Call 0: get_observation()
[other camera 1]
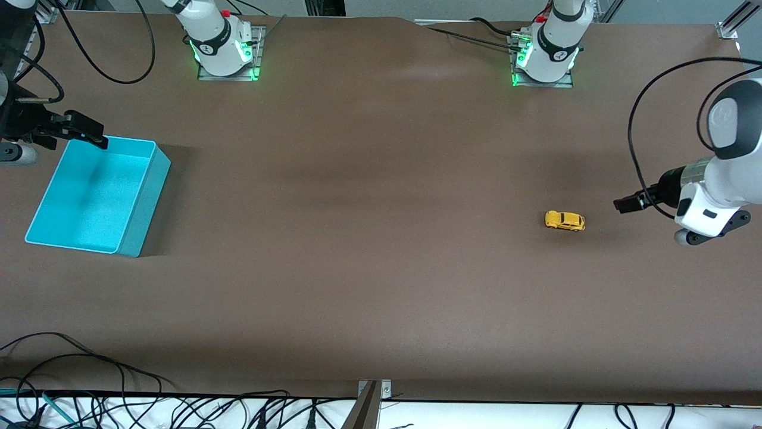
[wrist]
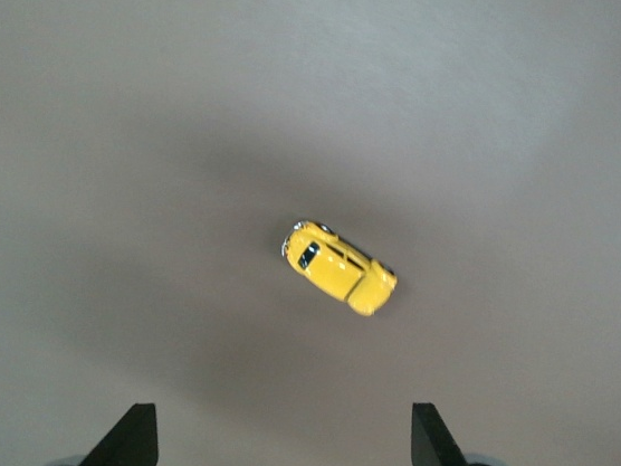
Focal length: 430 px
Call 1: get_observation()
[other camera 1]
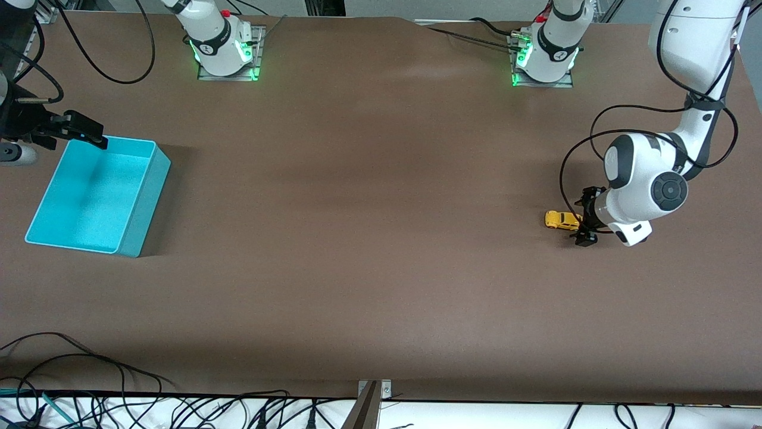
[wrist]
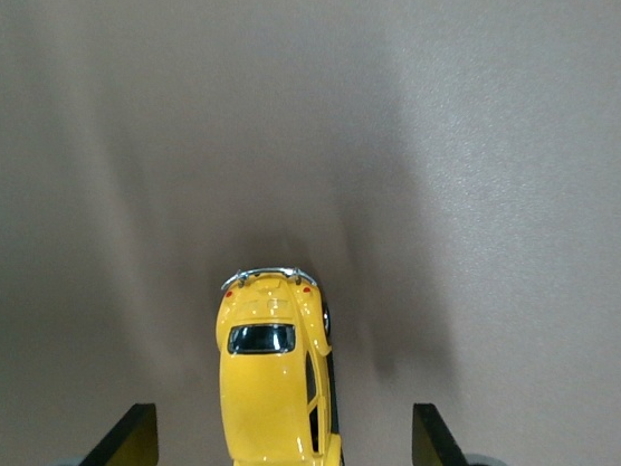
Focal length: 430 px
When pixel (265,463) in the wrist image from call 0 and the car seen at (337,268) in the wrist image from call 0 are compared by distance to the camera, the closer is the car seen at (337,268) in the wrist image from call 0.
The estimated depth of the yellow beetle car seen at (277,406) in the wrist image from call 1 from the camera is one hundred sixty millimetres.
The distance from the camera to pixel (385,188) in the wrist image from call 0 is three hundred eighty-four millimetres.
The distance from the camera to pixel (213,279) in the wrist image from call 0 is four hundred twenty-one millimetres.
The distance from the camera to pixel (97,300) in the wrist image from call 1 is two hundred three millimetres.
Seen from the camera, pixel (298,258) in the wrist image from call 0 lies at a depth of three hundred seventy-eight millimetres.
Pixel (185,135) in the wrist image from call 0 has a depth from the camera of three hundred eighty-three millimetres.
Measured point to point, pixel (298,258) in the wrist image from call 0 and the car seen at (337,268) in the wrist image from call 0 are thirty-five millimetres apart.
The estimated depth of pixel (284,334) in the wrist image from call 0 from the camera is four hundred thirty-three millimetres.
